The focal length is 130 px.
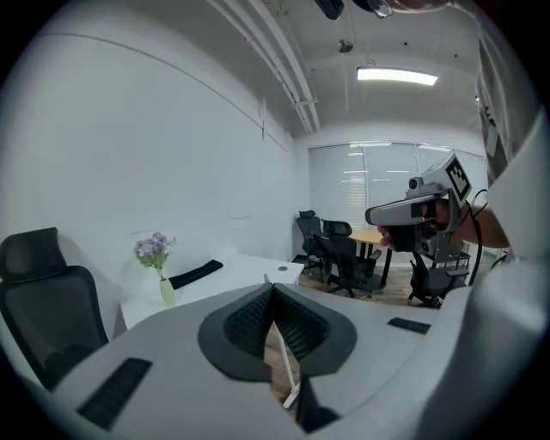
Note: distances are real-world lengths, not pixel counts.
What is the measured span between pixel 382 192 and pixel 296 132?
2.085m

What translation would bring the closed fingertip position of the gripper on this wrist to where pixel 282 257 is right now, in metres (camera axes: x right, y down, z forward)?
(0.138, 0.531, 1.889)

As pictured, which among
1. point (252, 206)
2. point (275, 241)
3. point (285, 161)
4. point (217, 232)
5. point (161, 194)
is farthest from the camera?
point (285, 161)

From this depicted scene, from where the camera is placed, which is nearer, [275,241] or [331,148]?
[275,241]

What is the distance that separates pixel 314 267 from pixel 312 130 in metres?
2.685

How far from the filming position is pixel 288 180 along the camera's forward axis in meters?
2.125

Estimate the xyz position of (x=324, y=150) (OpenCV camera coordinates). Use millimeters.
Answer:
(1020, -1390, 2291)

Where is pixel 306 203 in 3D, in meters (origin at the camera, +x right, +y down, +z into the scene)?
(0.666, -0.348, 2.528)

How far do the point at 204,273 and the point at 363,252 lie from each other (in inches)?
73.34

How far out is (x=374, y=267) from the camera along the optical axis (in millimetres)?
1134

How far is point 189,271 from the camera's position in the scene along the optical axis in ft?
2.258

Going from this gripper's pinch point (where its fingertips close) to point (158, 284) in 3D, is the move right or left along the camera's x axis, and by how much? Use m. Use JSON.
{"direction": "left", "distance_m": 0.608}

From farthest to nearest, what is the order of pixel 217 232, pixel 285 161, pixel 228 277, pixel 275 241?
pixel 285 161 > pixel 275 241 > pixel 217 232 > pixel 228 277

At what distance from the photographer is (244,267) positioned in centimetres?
81.4

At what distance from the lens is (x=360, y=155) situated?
6.565 ft

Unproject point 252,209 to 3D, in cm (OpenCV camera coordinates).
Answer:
(-20.6, -11.2, 126.3)

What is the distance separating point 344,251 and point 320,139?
2286 mm

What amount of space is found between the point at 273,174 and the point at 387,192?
2050 millimetres

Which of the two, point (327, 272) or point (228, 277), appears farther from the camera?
point (327, 272)

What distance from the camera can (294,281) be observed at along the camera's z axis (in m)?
0.643

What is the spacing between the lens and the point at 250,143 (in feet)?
3.895

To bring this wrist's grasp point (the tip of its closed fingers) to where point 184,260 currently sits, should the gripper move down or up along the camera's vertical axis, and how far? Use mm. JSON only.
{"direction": "down", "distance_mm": 186}

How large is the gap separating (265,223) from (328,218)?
1.504m

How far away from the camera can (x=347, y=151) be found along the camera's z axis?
2097 millimetres

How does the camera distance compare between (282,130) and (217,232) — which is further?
(282,130)

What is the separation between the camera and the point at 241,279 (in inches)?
26.14

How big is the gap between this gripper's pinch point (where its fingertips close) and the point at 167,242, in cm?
56.2
